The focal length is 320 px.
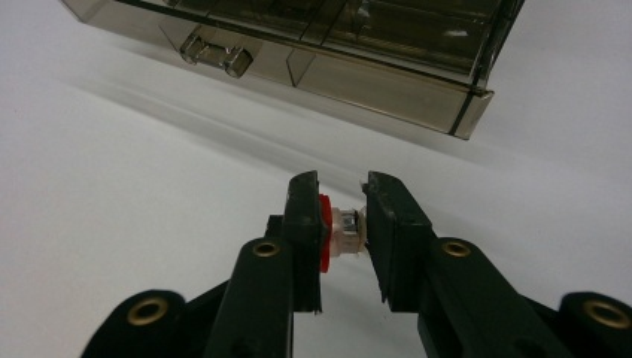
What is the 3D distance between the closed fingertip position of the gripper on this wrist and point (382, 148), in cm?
6.9

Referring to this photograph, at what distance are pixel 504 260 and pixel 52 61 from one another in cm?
31.1

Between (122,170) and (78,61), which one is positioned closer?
(122,170)

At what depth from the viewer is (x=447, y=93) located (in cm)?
11.0

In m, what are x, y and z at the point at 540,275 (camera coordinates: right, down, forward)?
(0.095, 0.040, 0.135)

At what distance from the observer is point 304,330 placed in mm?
135

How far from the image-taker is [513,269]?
0.137m

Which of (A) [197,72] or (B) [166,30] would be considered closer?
(B) [166,30]

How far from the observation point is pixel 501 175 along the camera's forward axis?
0.157 metres

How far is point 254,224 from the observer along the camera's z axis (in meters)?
0.159

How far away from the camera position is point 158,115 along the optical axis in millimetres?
198

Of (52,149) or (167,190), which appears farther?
(52,149)

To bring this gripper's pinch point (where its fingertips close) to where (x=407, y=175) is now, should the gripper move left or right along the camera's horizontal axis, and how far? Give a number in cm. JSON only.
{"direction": "right", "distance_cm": 3.8}

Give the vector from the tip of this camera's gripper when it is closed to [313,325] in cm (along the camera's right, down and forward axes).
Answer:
(-0.9, 5.3, 2.3)

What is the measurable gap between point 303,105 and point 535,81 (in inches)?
5.15

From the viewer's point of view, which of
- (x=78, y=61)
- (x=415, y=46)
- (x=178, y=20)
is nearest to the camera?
(x=178, y=20)

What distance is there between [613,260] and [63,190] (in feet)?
0.889

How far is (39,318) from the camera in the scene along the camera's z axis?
0.485ft

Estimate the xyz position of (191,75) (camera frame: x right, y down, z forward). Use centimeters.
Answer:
(-8.1, -6.8, 21.1)

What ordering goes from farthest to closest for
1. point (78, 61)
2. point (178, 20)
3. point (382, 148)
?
point (78, 61)
point (382, 148)
point (178, 20)

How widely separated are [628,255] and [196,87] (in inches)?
9.32

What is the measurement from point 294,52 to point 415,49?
0.097 meters

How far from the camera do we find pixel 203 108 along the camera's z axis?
197mm

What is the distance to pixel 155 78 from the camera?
213mm

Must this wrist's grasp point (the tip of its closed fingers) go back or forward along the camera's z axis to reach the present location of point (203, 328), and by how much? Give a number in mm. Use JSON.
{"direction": "back", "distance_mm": 54}

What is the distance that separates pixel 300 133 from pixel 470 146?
9.0 centimetres

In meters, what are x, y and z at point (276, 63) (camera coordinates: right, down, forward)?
(-0.016, -0.050, 0.139)
